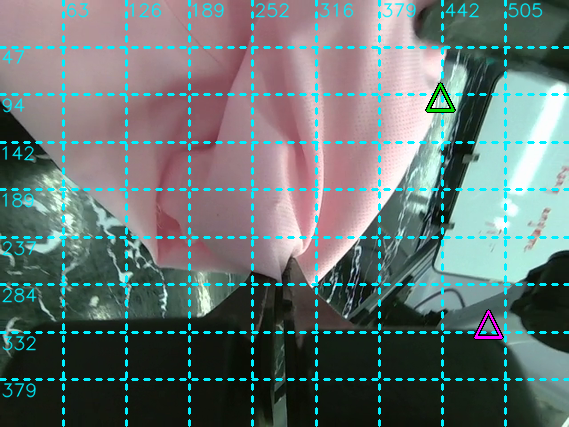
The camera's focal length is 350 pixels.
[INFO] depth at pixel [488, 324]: 429 mm
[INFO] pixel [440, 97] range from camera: 465 mm
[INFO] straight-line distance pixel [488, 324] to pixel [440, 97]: 302 mm
